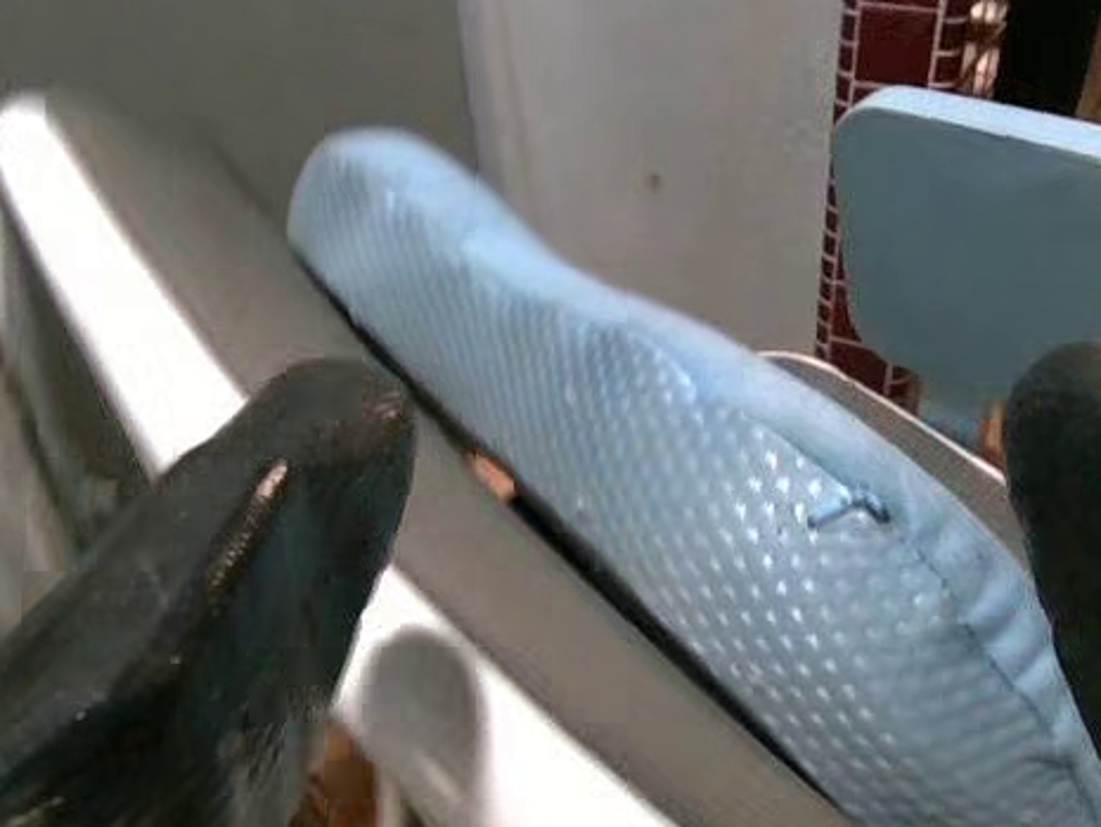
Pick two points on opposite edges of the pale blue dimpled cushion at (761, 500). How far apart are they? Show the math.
Physical size ~ 7.2 cm
Opposite edges: (646, 625), (846, 410)
Size in pixels = sqrt((846 - 646)**2 + (625 - 410)**2) = 294 px
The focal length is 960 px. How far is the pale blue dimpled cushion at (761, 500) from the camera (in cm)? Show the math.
Distance from the camera = focal length * physical size / size in pixels = 960 * 7.2 / 294 = 23.5 cm
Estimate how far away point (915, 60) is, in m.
0.603
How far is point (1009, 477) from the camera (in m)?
0.102
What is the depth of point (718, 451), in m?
0.226
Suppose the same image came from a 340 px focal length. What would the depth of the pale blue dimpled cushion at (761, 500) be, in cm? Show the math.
Distance from the camera = focal length * physical size / size in pixels = 340 * 7.2 / 294 = 8.3 cm
